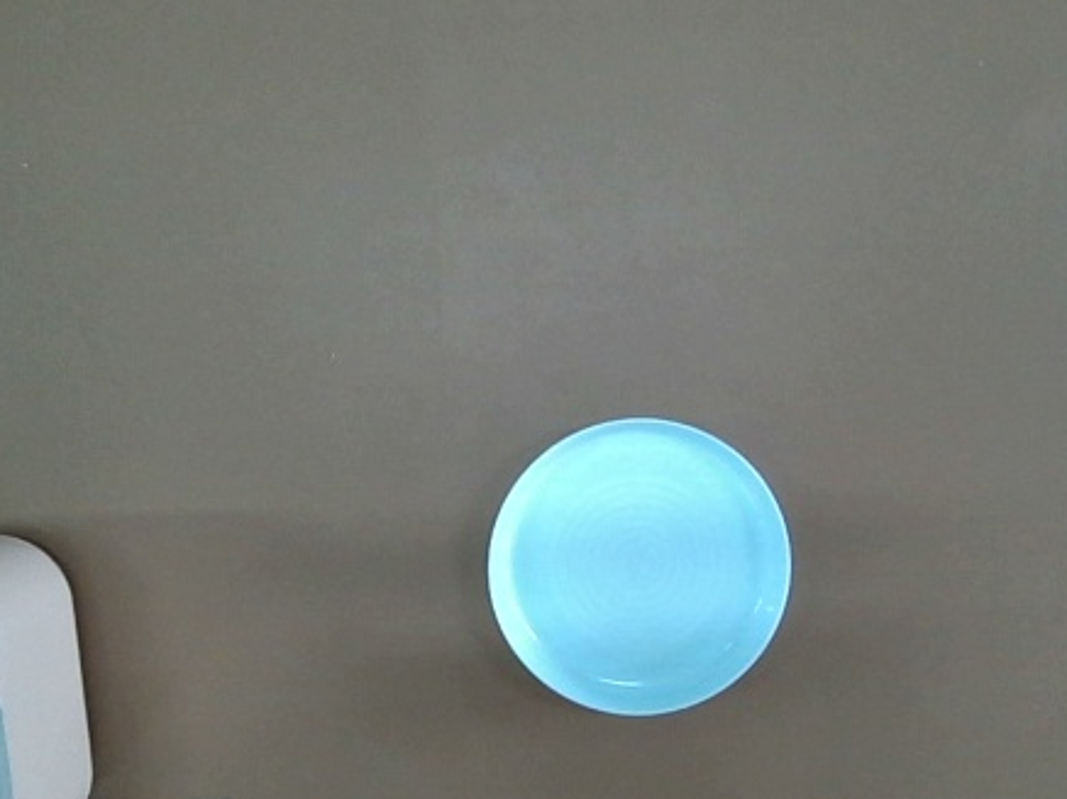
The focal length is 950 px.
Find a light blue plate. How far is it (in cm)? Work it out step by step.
Location: (640, 543)
Opposite edges: (489, 566), (789, 566)
Span in pixels = 789 − 489 = 300 px
Real span ≈ 18.5 cm
Depth = focal length × real span / span in pixels = 950 × 18.5 / 300 = 58.6 cm
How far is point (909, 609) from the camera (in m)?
0.598
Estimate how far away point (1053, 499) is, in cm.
59.1
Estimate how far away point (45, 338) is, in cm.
57.0
